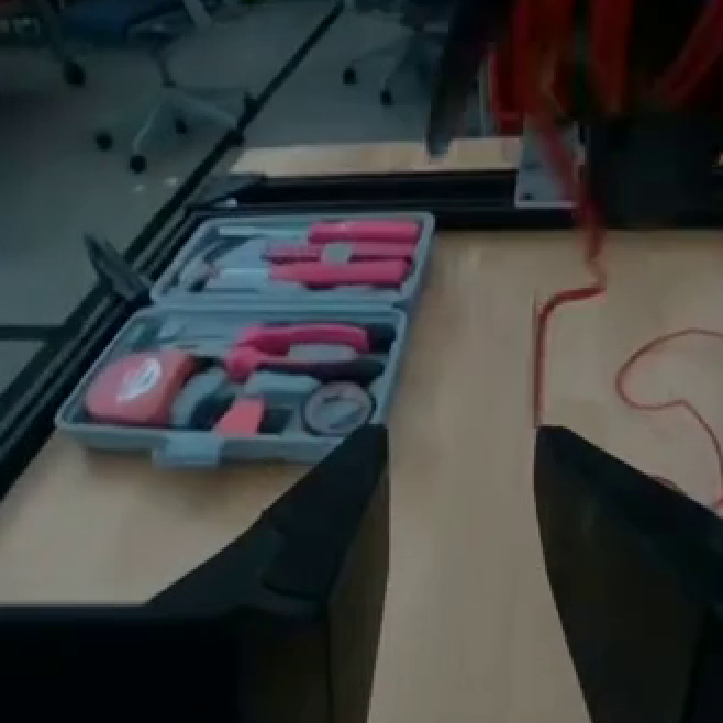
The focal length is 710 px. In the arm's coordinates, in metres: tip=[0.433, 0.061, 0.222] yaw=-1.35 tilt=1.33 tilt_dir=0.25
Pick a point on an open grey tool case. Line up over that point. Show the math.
Open grey tool case: at (251, 365)
Spot straight below the gripper: below the image
Gap right in the image ~ -0.129 m
Gap up in the image ~ 0.289 m
Image right, in the arm's axes = (cos(yaw), sin(yaw)) = (cos(-1.35), sin(-1.35)) = (0.219, -0.976)
Image up, in the arm's axes = (-sin(yaw), cos(yaw)) = (0.976, 0.219)
Move = gap right * image right + gap up * image up = -0.129 * (0.219, -0.976) + 0.289 * (0.976, 0.219) = (0.254, 0.189) m
Target = tip + move = (0.433, 0.061) + (0.254, 0.189) = (0.687, 0.250) m
Length of the move = sqrt(0.254**2 + 0.189**2) = 0.317 m
Already lined up (within 0.02 m)? 0.317 >= 0.02, so no
